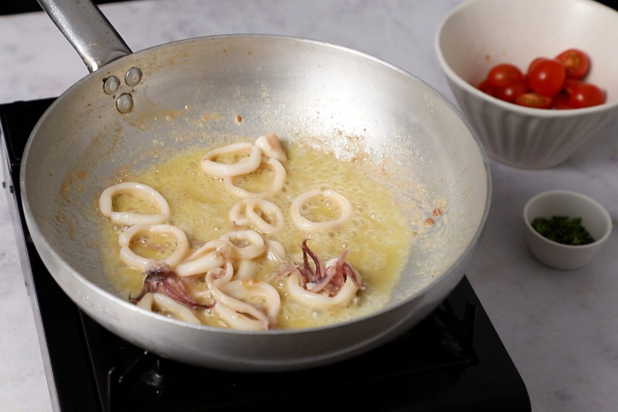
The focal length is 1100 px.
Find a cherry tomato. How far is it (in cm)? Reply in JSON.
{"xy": [546, 76], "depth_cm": 84.9}
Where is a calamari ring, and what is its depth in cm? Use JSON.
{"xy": [319, 297], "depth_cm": 65.8}
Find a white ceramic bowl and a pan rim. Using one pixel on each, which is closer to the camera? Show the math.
White ceramic bowl: pixel (569, 210), depth: about 80.9 cm
Pan rim: pixel (226, 330), depth: about 56.4 cm
Compare the depths: 56.4 < 80.9
Closer to the camera: pan rim
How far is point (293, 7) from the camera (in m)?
1.034
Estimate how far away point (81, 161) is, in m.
0.735
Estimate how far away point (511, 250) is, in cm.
81.5
